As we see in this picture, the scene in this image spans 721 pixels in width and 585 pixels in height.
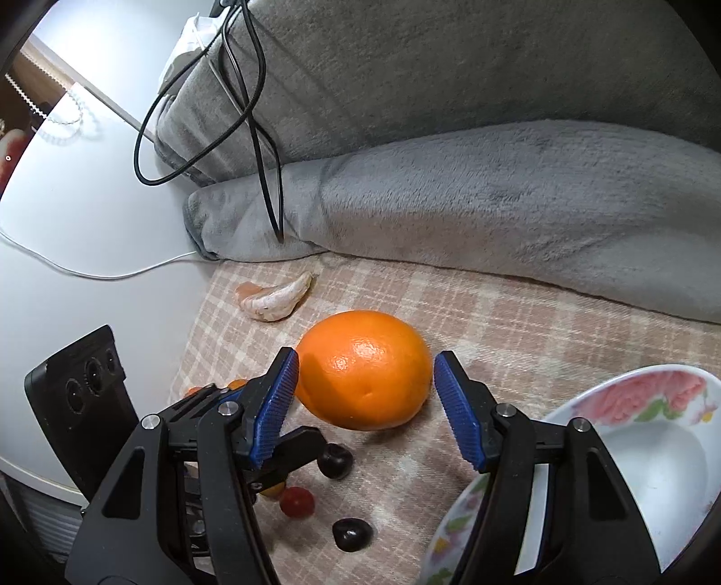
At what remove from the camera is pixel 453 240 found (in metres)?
0.148

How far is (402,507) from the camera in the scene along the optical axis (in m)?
0.121

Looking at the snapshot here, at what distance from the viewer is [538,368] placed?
0.395 ft

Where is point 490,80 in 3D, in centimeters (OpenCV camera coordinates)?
(6.1, -9.7, 9.5)

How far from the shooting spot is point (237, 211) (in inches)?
11.44

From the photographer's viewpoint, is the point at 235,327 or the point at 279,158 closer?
the point at 279,158

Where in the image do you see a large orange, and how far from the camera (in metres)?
[365,371], 0.112 metres

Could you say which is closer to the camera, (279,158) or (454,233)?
(454,233)

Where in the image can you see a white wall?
(77, 216)

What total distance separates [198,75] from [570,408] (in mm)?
313

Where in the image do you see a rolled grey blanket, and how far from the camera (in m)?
[496,198], 0.114 m

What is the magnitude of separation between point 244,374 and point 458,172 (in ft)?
0.797

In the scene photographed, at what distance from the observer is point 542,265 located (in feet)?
0.396

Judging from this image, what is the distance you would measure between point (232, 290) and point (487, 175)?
12.03 inches

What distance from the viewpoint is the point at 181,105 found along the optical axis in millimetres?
187

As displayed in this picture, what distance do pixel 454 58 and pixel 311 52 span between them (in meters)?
0.079

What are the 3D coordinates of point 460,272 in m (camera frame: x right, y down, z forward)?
(0.063, -0.008, 0.171)

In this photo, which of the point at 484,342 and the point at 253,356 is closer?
the point at 484,342

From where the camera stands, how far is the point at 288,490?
14.6cm

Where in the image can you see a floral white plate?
[645, 455]

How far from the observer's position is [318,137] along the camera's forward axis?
0.188 meters
